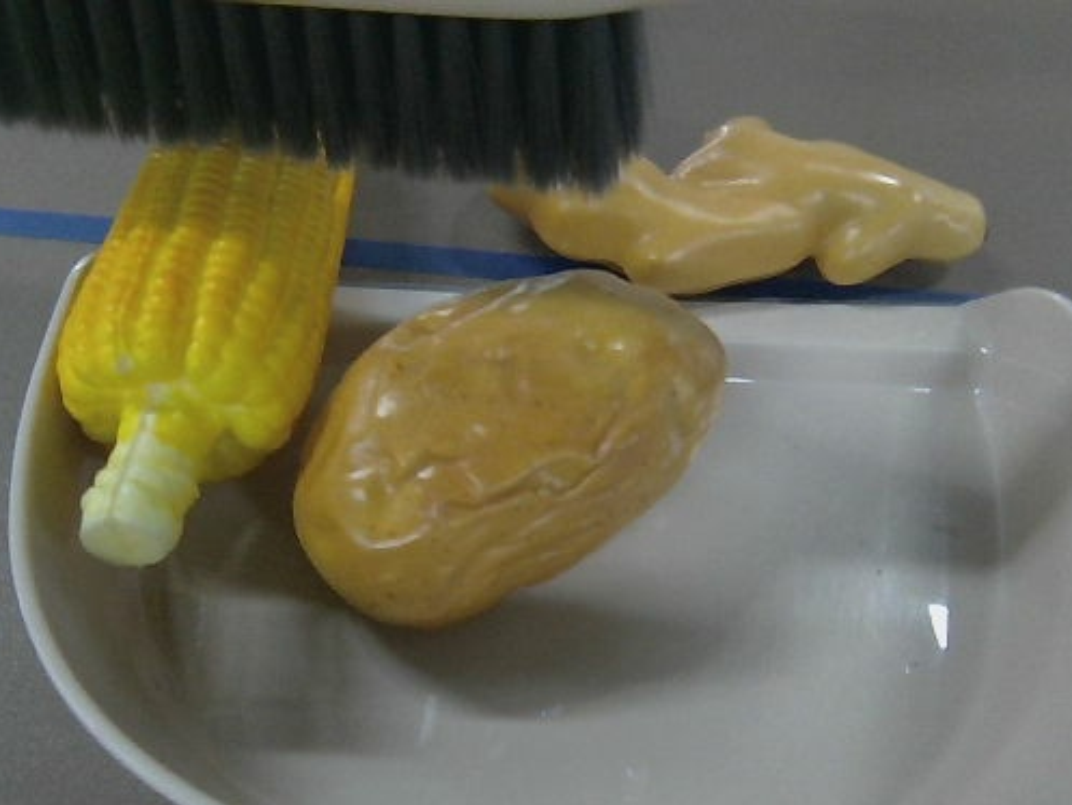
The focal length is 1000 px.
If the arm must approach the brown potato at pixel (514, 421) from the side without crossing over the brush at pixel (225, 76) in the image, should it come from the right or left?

right

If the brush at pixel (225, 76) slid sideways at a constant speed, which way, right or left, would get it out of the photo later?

right

